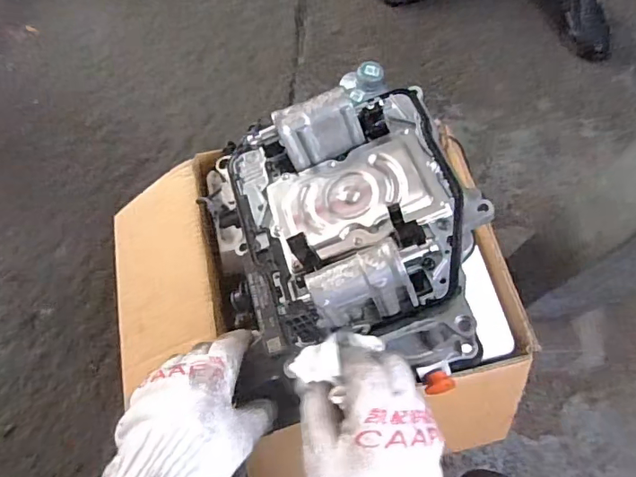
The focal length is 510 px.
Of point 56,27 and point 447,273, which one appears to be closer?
point 447,273

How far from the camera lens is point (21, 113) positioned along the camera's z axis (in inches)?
36.81

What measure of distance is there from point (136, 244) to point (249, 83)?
0.536m

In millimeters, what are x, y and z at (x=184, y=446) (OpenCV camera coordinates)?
(-82, 127, 311)

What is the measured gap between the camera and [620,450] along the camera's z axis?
0.775 meters

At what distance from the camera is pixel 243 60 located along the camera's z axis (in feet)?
3.386

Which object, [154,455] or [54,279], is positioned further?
[54,279]

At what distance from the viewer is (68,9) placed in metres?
1.067

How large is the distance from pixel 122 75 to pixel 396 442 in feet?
3.052

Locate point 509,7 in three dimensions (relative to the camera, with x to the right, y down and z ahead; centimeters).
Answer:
(42.0, -50.8, 112.4)

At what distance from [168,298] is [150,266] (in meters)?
0.051

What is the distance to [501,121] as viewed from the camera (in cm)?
108.7

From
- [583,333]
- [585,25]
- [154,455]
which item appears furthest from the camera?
[585,25]

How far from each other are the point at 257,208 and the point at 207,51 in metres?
0.707

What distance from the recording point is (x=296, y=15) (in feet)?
3.646

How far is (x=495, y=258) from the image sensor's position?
56.1cm

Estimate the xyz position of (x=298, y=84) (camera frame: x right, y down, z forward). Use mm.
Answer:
(-40, -309, 1024)

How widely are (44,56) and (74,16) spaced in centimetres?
12.2

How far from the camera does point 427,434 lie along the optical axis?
1.032 ft

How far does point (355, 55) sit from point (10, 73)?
0.692 m

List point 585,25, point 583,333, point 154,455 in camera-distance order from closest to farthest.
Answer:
point 154,455
point 583,333
point 585,25

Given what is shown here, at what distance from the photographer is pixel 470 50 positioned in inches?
43.99

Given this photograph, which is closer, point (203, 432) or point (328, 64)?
point (203, 432)
